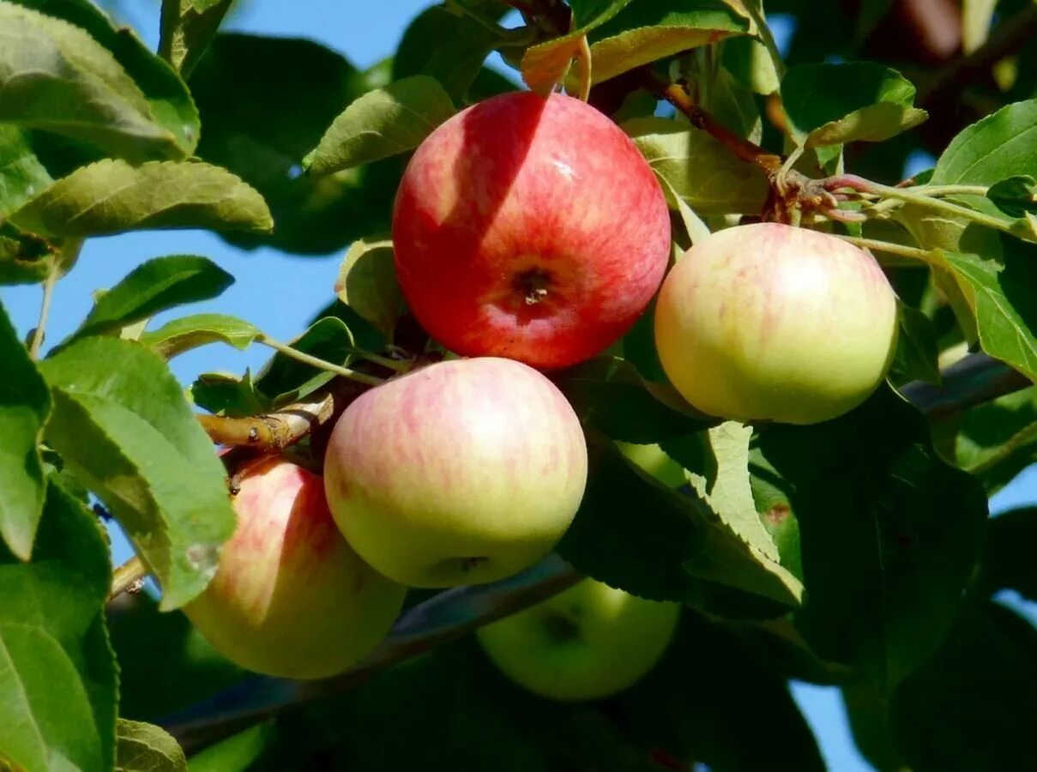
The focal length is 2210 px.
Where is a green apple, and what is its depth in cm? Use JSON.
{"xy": [457, 471], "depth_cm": 52.9}
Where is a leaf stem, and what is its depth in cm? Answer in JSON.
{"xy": [319, 362], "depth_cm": 56.2}
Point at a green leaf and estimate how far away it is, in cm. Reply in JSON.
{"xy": [877, 535], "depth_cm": 63.5}
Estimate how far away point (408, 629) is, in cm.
70.4
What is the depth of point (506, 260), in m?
0.555
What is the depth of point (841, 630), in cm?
64.4
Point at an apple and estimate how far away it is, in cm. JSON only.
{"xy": [529, 231], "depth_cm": 55.2}
